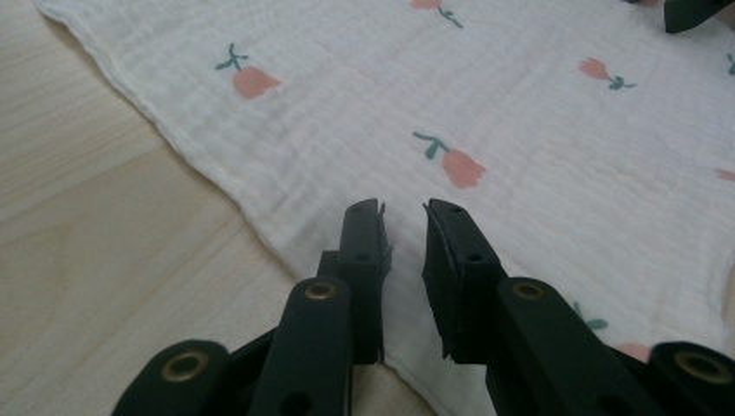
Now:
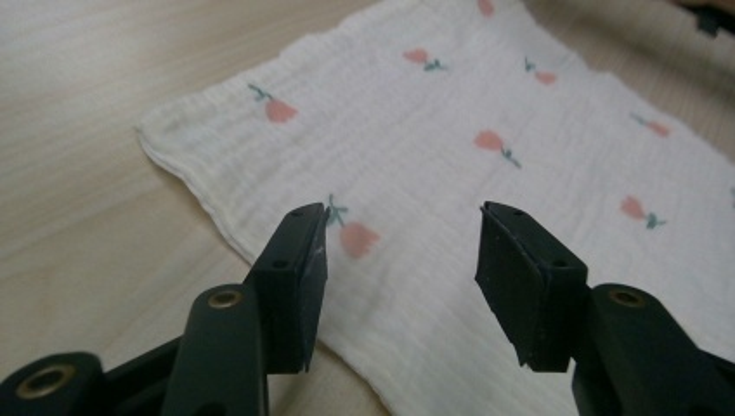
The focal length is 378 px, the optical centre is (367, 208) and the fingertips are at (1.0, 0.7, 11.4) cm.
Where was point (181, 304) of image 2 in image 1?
[211, 269]
